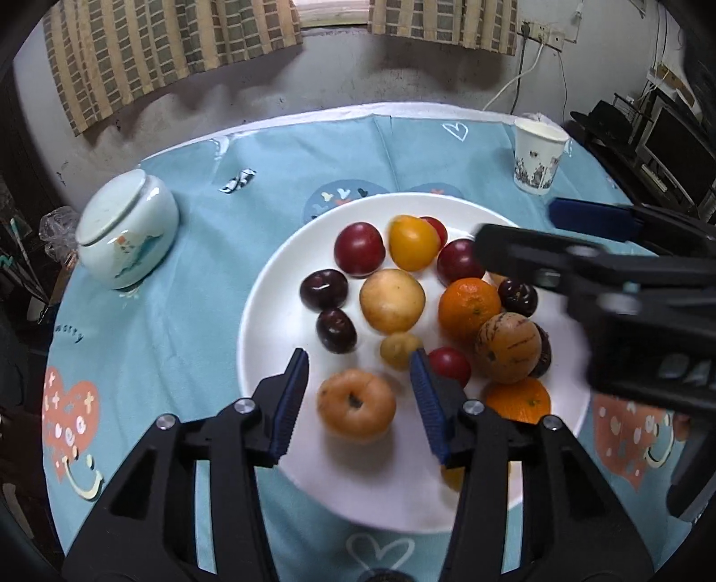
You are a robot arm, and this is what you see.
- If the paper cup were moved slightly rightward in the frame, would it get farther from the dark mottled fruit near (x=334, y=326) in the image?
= yes
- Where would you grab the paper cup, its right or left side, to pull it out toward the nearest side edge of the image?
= right
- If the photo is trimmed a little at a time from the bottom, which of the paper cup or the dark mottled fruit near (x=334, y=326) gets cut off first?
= the dark mottled fruit
